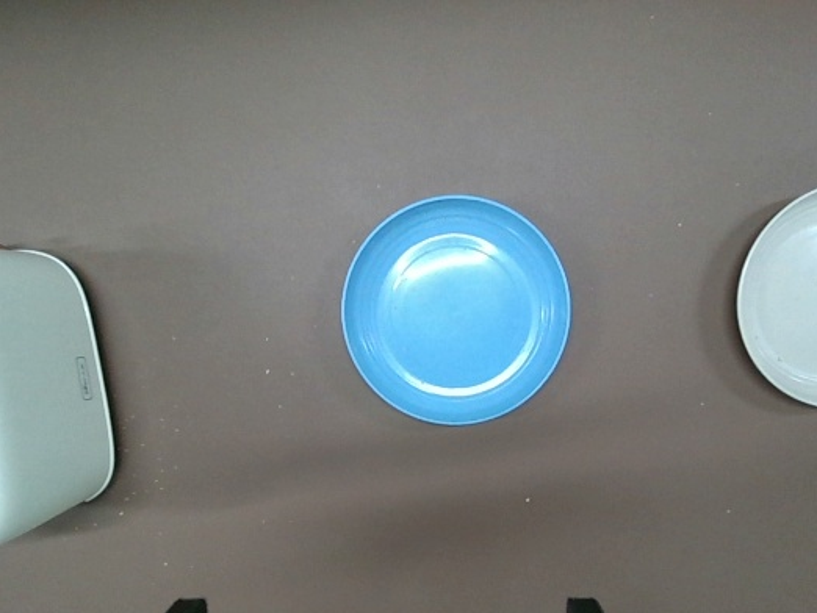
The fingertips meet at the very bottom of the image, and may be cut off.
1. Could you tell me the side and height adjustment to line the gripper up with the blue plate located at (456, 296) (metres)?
Move 0.035 m right and 0.105 m up to align with the blue plate.
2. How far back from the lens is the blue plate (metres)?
Roughly 0.543 m from the viewpoint.
